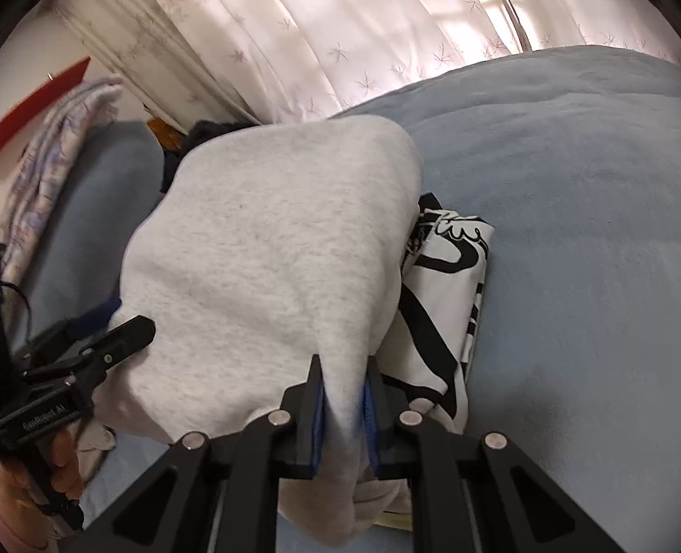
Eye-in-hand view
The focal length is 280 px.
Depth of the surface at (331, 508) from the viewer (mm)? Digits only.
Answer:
86
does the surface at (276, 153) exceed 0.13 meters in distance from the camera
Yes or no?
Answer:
yes
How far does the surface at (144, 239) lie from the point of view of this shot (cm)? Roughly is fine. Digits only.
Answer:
17
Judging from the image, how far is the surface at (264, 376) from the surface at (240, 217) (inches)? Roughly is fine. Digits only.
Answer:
4
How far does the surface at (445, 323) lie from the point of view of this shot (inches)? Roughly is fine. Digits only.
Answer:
7
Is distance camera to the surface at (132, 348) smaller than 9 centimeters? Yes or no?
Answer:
no
